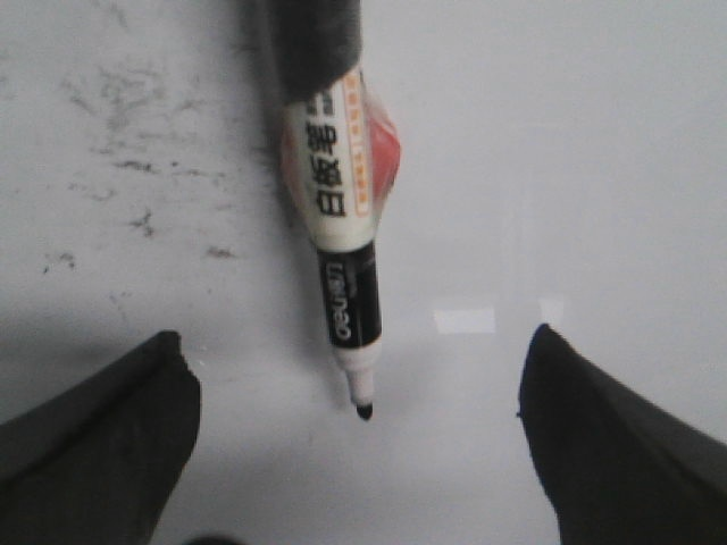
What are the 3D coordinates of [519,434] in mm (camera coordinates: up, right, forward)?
(-70, 58, 211)

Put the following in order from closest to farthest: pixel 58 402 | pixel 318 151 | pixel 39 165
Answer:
pixel 58 402
pixel 318 151
pixel 39 165

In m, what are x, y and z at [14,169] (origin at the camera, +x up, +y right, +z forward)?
(0.019, -0.086, 0.137)

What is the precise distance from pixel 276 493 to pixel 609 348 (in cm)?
13.2

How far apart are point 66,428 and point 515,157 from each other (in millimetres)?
125

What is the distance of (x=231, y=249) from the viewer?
6.10 inches

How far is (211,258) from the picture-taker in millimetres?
156

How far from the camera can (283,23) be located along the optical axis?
0.352 feet

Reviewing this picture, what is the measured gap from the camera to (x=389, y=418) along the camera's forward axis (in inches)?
7.82

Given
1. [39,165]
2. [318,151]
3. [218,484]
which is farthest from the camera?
[218,484]

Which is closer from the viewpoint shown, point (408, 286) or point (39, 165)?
point (39, 165)

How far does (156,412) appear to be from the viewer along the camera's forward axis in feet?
0.332

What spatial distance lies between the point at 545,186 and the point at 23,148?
13.7 cm

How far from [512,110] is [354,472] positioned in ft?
0.466

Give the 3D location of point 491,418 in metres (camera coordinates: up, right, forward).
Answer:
(-0.063, 0.046, 0.205)

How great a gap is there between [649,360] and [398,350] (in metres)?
0.091

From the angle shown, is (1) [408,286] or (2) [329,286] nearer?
(2) [329,286]

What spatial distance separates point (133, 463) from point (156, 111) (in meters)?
0.081

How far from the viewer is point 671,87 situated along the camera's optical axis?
0.151 metres

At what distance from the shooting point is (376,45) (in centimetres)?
13.7

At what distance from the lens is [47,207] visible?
143 millimetres

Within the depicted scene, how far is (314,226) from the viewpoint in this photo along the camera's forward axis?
0.418 ft
